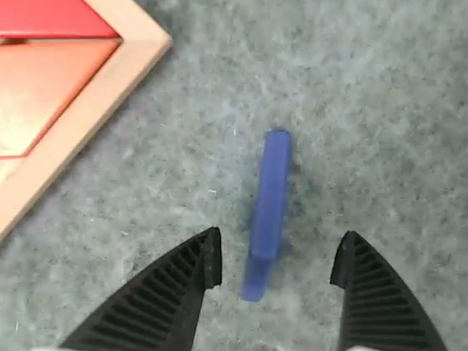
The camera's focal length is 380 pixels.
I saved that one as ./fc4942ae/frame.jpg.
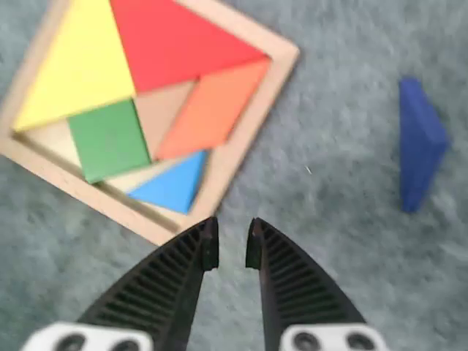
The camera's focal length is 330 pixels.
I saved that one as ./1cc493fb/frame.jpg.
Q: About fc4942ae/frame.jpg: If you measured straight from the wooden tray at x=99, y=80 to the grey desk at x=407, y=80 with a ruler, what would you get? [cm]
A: Straight-line distance, the wooden tray at x=99, y=80 to the grey desk at x=407, y=80: 11 centimeters.
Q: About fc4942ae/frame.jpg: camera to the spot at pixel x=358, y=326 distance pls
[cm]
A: The spot at pixel x=358, y=326 is at a depth of 9 centimeters.
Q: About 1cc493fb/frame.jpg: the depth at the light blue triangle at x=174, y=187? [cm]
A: The camera's distance to the light blue triangle at x=174, y=187 comes out to 17 centimeters.
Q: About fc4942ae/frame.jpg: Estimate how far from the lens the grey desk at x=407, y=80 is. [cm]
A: The distance from the camera to the grey desk at x=407, y=80 is 13 centimeters.
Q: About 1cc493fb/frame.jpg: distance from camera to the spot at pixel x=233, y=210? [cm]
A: The scene depth at the spot at pixel x=233, y=210 is 18 centimeters.
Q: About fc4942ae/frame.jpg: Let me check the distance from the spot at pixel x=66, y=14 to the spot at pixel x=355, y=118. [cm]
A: Taking depth into account, the spot at pixel x=66, y=14 and the spot at pixel x=355, y=118 are 10 centimeters apart.
